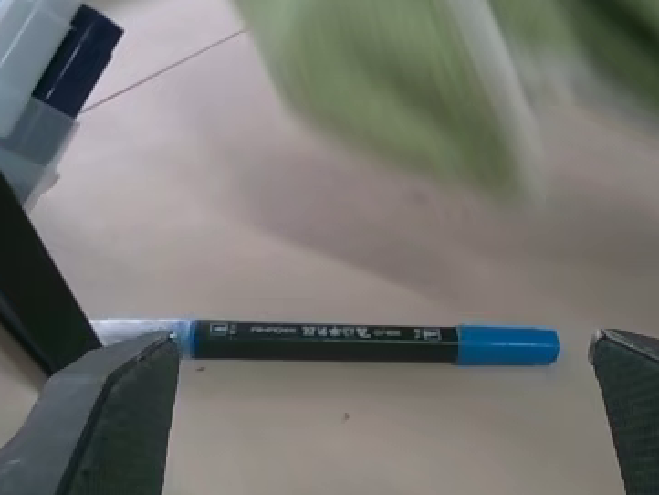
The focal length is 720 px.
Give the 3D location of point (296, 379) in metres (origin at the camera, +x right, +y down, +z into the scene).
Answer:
(-0.009, 0.037, 0.197)

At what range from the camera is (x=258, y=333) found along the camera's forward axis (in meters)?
0.204

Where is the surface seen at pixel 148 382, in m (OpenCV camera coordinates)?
(-0.022, 0.016, 0.086)

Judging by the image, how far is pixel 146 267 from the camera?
0.756 feet

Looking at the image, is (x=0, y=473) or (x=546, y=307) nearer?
(x=0, y=473)

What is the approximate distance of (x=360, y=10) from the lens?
165 mm

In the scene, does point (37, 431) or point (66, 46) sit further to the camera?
point (66, 46)

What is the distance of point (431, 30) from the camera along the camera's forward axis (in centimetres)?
16.0

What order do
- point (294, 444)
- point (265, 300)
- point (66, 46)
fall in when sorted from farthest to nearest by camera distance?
1. point (265, 300)
2. point (294, 444)
3. point (66, 46)

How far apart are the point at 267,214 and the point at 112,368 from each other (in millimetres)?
179

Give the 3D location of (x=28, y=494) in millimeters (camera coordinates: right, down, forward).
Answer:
(-26, 21, 60)

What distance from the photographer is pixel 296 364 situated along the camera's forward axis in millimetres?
202

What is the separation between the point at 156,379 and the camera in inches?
3.56

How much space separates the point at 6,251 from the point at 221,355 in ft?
0.243

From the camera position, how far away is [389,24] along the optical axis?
0.164 meters

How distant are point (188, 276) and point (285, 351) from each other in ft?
0.152

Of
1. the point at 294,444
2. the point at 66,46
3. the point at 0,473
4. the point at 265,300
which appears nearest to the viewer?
the point at 0,473

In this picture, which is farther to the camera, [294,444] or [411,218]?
[411,218]

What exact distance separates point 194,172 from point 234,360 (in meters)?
0.099

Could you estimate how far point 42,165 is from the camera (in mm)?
140

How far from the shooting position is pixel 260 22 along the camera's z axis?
180 millimetres

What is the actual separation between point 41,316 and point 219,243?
0.094 m

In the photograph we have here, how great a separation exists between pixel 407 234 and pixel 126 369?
7.11 inches
